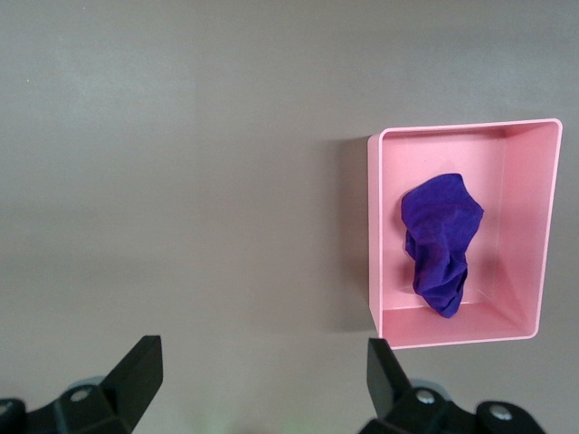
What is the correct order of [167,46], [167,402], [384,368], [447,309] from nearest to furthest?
[384,368] → [167,46] → [447,309] → [167,402]

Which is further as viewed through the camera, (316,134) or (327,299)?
(327,299)

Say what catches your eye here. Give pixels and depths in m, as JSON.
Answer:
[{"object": "pink bin", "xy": [374, 236], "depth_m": 0.520}, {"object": "cloth", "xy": [440, 245], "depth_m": 0.523}]

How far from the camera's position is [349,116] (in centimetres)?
53.5

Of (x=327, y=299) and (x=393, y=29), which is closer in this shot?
(x=393, y=29)

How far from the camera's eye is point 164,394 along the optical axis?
634mm

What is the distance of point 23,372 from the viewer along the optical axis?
61.6cm

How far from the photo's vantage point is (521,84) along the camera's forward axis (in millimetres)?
533

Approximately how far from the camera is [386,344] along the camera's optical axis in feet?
0.462

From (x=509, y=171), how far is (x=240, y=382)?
58.2 cm

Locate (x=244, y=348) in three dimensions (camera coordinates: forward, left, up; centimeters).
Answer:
(61.8, 8.3, -23.1)

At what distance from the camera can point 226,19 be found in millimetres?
499

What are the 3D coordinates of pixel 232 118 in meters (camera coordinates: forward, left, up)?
(0.530, 0.089, 0.151)

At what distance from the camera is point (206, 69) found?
1.684ft

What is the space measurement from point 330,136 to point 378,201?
13.1cm

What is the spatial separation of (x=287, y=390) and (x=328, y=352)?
108mm

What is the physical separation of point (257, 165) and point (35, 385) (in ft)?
1.843

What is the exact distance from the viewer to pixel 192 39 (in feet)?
1.652
